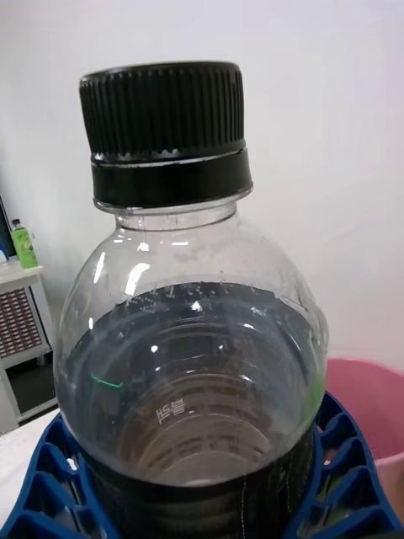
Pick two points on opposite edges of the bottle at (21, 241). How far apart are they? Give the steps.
Physical size: about 21.4 cm
Opposite edges: (15, 219), (30, 267)
Apparent size = sqrt((30 - 15)^2 + (267 - 219)^2) = 50 px
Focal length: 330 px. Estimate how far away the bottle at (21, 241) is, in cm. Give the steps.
Depth = focal length * physical size / apparent size = 330 * 21.4 / 50 = 141.2 cm
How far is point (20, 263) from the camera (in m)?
1.503
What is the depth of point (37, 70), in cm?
99.8
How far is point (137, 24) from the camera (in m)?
0.555
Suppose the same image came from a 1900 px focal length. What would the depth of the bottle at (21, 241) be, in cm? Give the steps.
Depth = focal length * physical size / apparent size = 1900 * 21.4 / 50 = 813.2 cm
